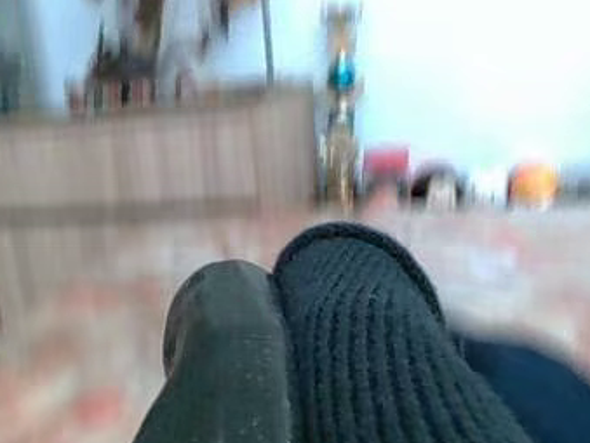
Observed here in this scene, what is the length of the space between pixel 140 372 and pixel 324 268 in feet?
1.435

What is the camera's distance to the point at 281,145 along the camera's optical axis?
46.88 inches

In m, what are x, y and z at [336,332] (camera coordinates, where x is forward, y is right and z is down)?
(0.070, 0.004, 0.011)

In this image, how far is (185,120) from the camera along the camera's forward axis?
1086 millimetres

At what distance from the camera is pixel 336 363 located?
66 millimetres

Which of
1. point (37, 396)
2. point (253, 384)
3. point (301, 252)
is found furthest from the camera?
point (37, 396)

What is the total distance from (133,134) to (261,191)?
0.745 ft

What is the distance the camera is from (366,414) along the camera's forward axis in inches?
2.54

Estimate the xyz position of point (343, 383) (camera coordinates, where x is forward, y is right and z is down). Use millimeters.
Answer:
(65, 4, 15)

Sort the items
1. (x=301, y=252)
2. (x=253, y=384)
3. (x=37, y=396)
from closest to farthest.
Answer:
1. (x=253, y=384)
2. (x=301, y=252)
3. (x=37, y=396)

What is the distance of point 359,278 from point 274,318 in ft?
0.036

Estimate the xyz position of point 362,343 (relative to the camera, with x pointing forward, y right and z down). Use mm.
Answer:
(68, 6, 12)

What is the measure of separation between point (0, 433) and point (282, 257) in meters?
0.394

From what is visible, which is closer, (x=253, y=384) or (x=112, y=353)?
(x=253, y=384)

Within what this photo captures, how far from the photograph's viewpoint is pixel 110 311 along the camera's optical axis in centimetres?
63.7

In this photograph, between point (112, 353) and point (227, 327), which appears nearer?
point (227, 327)

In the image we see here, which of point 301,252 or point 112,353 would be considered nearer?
point 301,252

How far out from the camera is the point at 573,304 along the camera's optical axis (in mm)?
582

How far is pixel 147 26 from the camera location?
1.358 meters

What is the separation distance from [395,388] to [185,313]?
3.0cm

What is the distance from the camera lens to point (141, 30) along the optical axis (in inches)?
53.56

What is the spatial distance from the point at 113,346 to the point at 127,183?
62.5 centimetres

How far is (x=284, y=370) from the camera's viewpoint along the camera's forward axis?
67 millimetres
